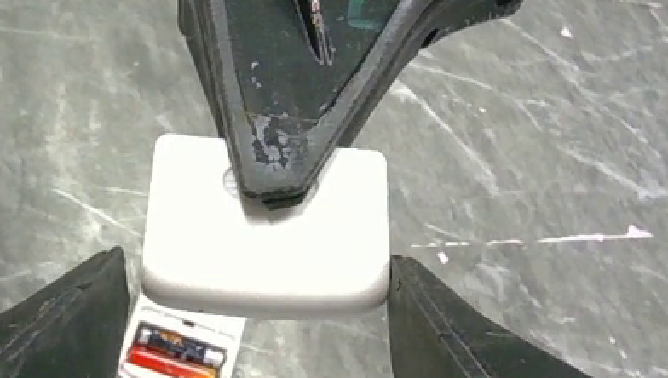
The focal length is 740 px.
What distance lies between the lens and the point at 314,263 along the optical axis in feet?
0.48

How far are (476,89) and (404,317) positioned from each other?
0.43 metres

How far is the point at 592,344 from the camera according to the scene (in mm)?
468

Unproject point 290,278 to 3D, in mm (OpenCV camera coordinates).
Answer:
(-9, 17, 144)

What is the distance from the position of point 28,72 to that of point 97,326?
32.0 cm

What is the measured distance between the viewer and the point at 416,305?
0.12 metres

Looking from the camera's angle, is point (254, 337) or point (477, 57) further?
point (477, 57)

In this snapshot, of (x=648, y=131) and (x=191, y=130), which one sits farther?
(x=648, y=131)

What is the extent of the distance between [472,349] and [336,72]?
8.0 cm

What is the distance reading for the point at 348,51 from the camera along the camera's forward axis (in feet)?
0.54

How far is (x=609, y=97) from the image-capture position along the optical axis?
590mm

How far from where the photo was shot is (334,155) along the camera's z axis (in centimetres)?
15.5

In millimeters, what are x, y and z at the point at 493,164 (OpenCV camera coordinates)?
(106, -17, 508)

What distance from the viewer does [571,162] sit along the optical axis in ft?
1.77

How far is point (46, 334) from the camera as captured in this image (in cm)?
9.8

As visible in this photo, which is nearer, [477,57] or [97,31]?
[97,31]

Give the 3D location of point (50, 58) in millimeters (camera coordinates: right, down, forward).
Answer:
(-164, -75, 414)

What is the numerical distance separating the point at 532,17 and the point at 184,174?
510mm

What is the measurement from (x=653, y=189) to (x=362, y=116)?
455 millimetres

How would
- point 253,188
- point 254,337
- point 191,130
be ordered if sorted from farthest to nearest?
1. point 191,130
2. point 254,337
3. point 253,188

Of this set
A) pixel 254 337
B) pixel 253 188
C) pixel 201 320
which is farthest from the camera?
pixel 254 337

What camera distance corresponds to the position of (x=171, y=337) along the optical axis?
0.35m

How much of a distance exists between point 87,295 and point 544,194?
0.43 meters
